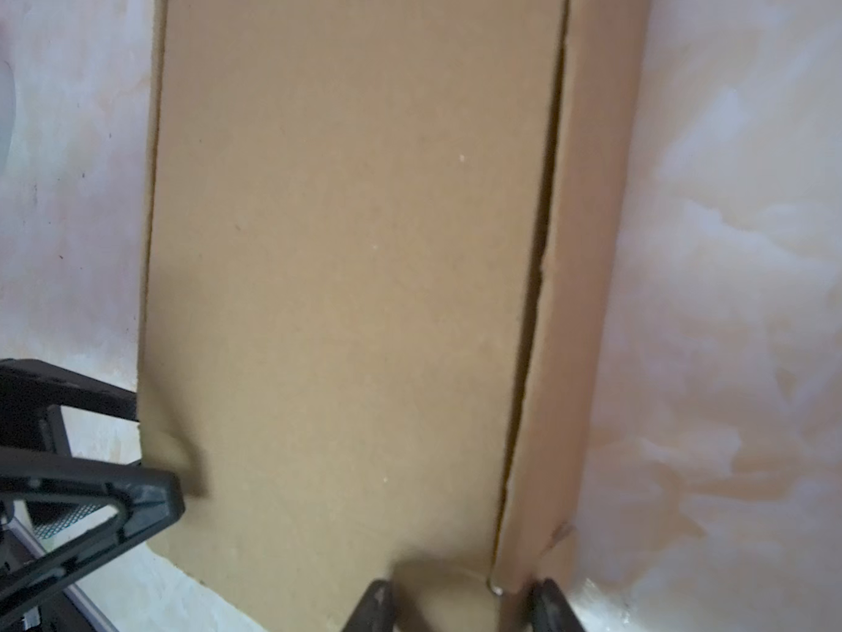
* **TCP line-up move for the cardboard at 391,149:** Left: 1.4 centimetres / up: 8.7 centimetres
* **end effector to the cardboard at 391,149 axial:** 4.0 centimetres
